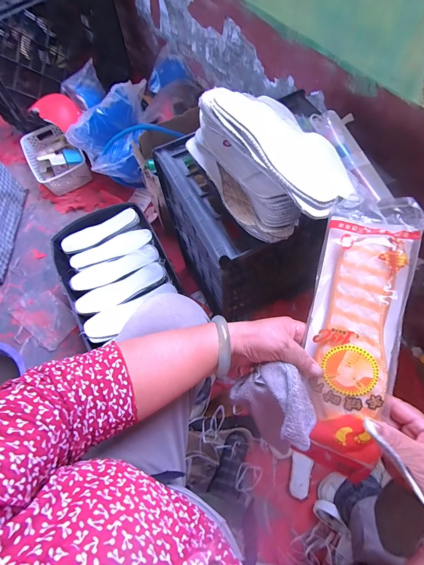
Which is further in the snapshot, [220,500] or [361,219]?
[220,500]

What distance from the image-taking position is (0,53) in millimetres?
961

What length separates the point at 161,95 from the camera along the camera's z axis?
0.952m

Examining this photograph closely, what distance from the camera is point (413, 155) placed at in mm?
538

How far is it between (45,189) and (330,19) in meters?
1.040

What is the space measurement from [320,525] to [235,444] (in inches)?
10.07

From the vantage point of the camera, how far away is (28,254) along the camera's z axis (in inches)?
39.59

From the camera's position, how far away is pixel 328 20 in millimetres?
539

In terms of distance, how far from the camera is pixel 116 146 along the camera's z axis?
90.0 cm

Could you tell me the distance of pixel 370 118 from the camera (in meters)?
0.573

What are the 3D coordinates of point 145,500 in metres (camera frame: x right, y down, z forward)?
(-0.059, 0.196, 0.248)

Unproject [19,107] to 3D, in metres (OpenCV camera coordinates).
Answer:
(-0.743, -0.676, 1.067)

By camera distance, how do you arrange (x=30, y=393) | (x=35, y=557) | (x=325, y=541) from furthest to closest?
(x=325, y=541)
(x=30, y=393)
(x=35, y=557)

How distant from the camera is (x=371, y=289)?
31.7 cm

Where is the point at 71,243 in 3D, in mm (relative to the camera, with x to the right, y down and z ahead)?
(-473, -133, 927)

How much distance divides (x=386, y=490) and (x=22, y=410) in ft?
1.385

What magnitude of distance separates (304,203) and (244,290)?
33.4 cm

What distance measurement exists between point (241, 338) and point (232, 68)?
34.92 inches

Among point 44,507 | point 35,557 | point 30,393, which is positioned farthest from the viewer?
point 30,393

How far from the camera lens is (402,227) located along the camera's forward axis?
1.031 feet

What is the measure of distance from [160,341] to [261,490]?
59.3 centimetres

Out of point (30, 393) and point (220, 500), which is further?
point (220, 500)

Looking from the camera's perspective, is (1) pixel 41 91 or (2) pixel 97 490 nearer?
(2) pixel 97 490
